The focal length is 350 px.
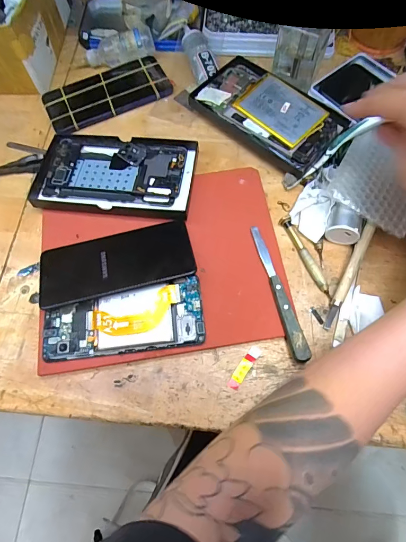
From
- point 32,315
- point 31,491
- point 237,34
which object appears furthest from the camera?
point 31,491

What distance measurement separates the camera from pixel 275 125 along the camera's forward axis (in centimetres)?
40.3

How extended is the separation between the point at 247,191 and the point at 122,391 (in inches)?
9.73

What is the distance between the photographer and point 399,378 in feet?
0.814

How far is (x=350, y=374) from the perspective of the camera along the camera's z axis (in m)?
0.251

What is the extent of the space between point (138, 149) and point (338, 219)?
0.241 meters

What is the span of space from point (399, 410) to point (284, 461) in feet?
0.501

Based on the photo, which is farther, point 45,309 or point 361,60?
point 361,60

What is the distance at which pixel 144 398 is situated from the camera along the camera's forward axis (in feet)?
1.062

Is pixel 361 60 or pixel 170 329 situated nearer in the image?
pixel 170 329

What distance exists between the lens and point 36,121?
0.453 meters

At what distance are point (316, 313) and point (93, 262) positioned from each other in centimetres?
23.0

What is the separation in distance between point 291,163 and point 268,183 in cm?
3.4

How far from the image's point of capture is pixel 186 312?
342mm

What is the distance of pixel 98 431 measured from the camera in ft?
3.562

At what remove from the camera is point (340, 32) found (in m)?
0.503

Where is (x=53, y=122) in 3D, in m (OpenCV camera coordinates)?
(-0.191, -0.190, 0.450)

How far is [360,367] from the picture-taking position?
0.825 ft

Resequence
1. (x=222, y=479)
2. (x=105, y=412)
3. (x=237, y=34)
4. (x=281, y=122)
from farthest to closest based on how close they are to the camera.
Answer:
(x=237, y=34) → (x=281, y=122) → (x=105, y=412) → (x=222, y=479)

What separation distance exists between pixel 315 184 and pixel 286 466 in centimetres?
28.8

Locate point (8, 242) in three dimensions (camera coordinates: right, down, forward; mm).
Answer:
(-218, -32, 394)

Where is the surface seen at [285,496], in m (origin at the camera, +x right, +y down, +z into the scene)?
(0.052, 0.144, 0.224)

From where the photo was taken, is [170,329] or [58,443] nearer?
[170,329]
